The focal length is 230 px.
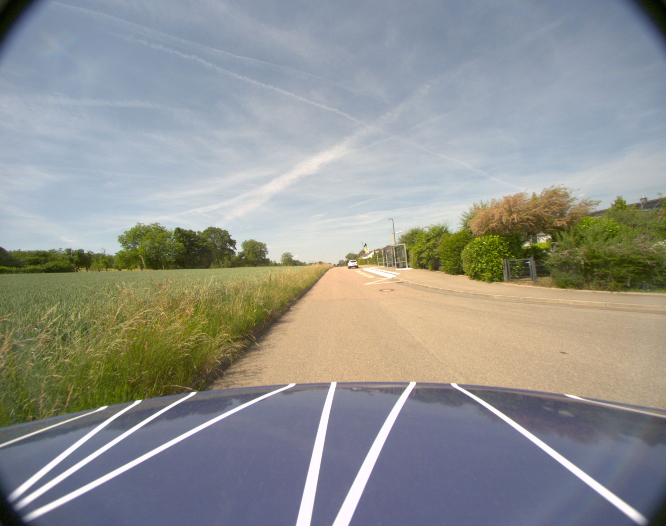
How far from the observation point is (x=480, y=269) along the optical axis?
11.8 m

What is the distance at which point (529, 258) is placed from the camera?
12.0m

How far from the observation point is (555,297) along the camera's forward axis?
28.2 feet

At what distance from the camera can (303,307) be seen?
912 cm

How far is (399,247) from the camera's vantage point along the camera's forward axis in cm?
2706

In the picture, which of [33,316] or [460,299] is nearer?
[33,316]

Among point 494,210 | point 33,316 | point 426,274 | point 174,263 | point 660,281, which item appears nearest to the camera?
point 33,316

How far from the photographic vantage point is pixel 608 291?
831 cm

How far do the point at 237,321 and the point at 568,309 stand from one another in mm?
9735

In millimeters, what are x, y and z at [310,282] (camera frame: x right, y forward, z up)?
(-1670, 16033, -1123)

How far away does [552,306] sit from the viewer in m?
7.73

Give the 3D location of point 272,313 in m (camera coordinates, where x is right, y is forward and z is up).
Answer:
(-1.67, 6.36, -1.29)

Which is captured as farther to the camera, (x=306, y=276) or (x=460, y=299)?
(x=306, y=276)

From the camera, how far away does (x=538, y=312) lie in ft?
23.5

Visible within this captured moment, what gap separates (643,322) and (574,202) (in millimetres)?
7663

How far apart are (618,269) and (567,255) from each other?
1.41m

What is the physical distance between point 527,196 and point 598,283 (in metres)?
4.77

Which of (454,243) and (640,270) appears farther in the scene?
(454,243)

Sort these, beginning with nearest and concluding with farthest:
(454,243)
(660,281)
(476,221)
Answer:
(660,281) → (476,221) → (454,243)

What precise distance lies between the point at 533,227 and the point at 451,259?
205 inches

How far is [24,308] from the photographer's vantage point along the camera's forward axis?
465 centimetres

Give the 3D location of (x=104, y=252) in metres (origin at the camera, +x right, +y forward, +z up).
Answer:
(-75.31, 76.65, 4.18)

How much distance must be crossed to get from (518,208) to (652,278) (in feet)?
16.2
